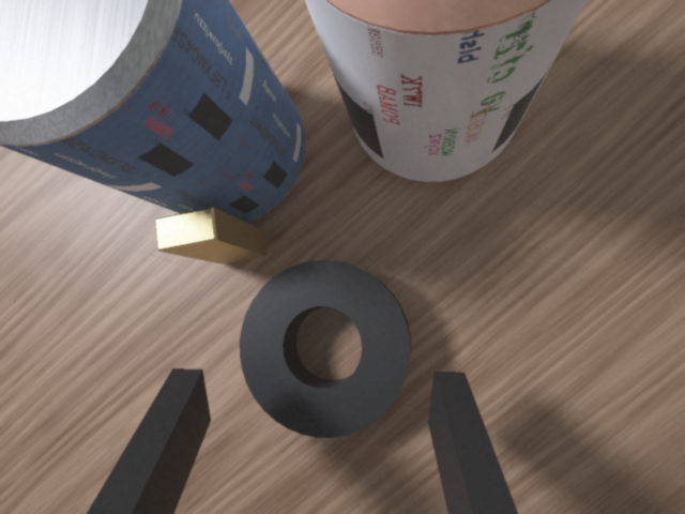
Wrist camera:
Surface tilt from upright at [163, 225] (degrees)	89
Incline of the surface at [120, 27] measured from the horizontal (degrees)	0
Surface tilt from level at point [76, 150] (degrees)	90
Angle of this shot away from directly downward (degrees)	12
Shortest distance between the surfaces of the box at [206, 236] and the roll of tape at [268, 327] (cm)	1.4
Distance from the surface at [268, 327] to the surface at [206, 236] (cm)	4.7
